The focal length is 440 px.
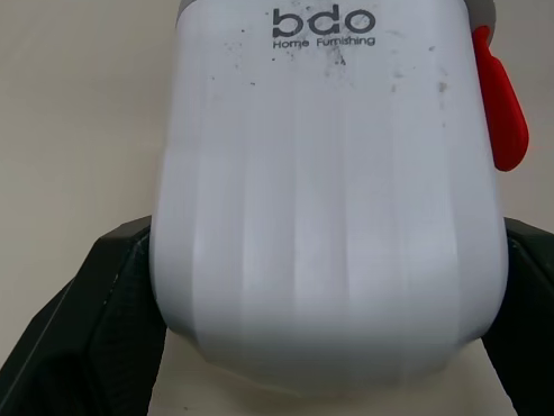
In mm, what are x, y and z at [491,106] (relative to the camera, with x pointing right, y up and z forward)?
(48, 23, 97)

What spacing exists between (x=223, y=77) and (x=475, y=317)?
0.06 metres

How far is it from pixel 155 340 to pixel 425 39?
0.07 meters

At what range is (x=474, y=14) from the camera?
0.09 metres

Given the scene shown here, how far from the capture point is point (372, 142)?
0.07 metres

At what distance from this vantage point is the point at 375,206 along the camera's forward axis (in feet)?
0.23

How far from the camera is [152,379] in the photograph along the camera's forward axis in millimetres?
79

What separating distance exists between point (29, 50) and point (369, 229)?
215mm

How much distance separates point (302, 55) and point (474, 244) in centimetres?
4.4

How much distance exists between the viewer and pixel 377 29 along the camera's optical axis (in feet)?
0.27

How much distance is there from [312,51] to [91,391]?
6.6 cm

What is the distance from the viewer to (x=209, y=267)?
0.225 feet

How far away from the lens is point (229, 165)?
0.07 metres

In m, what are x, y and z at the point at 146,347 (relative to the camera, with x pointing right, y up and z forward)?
(-0.022, -0.024, 0.076)

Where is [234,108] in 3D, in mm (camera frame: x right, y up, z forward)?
(-8, 18, 79)

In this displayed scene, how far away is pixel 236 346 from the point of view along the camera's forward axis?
6.8 centimetres

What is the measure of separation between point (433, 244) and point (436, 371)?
0.069ft

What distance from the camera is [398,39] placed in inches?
3.14
